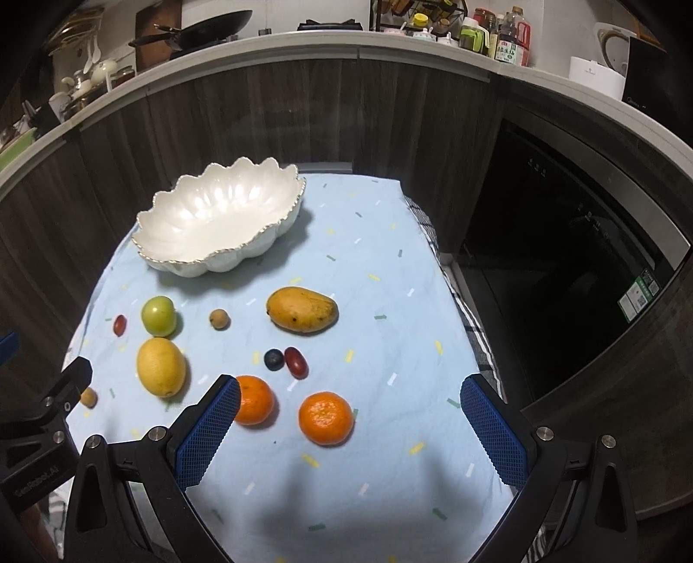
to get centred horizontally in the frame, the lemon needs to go right.
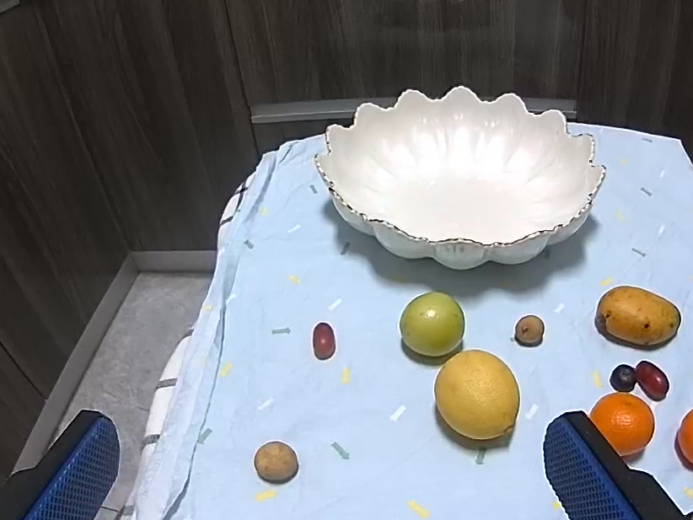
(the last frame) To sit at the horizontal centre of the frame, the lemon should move left.
